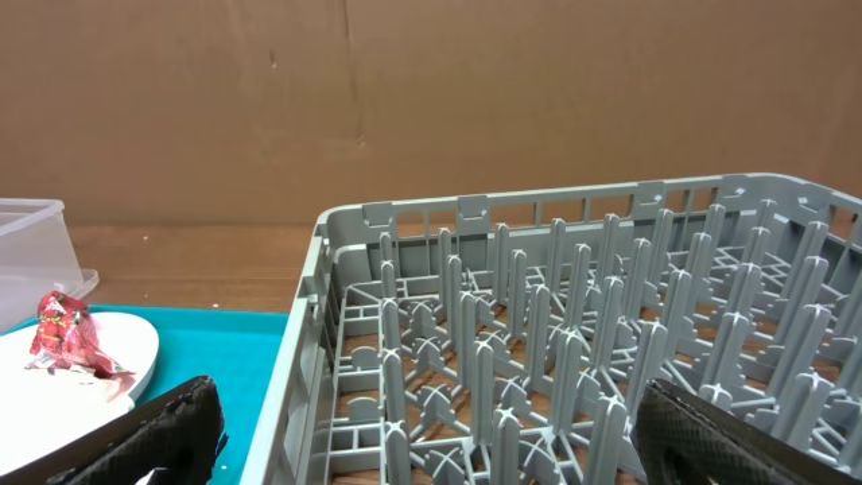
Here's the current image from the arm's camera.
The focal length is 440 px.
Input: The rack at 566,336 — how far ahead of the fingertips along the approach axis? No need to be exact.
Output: Estimated 0.13 m.
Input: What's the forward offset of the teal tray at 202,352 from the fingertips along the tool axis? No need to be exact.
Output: Still 0.24 m.
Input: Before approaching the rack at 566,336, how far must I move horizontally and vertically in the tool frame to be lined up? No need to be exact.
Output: The in-plane displacement from the gripper axis to the rack at 566,336 amounts to 0.08 m to the right and 0.08 m down.
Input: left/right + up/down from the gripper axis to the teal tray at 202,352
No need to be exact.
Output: Move the gripper 0.21 m to the left and 0.18 m down.
